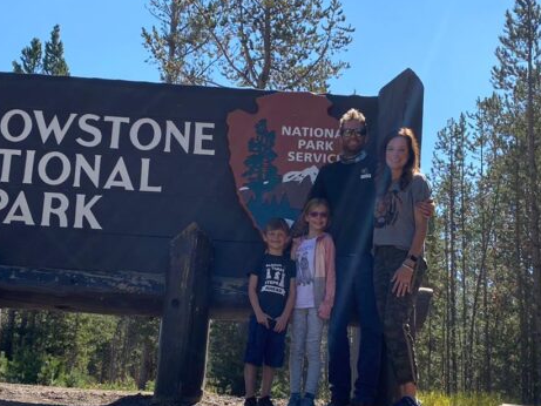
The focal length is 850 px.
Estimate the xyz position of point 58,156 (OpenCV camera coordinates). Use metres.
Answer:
(-1.82, -0.40, 7.21)

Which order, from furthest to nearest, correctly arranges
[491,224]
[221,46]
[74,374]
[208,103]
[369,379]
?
[491,224] → [221,46] → [74,374] → [208,103] → [369,379]

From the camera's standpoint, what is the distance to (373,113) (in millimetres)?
7370

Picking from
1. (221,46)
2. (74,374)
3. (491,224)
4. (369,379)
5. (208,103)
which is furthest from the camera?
(491,224)

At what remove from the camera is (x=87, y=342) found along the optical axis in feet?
101

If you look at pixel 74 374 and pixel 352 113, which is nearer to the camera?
pixel 352 113

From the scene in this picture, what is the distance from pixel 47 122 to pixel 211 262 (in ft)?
6.17

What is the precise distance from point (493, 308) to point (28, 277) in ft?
116

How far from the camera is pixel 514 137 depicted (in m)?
34.2

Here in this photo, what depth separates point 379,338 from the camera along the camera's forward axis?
628 centimetres

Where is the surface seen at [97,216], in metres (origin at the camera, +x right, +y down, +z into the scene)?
(-1.46, 0.11, 7.13)

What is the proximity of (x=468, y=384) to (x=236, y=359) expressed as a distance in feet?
79.8

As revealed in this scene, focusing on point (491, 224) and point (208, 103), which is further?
point (491, 224)

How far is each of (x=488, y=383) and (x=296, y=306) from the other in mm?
34374

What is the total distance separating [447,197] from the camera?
44794mm

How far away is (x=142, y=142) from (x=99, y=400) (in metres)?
2.35

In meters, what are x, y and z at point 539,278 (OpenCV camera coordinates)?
(10.45, 2.96, 33.50)

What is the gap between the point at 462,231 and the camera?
4366 cm

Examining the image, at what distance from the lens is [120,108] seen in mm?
7305

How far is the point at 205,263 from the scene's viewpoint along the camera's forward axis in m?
6.84

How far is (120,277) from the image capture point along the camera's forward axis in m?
7.02

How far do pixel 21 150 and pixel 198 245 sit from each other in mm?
1781
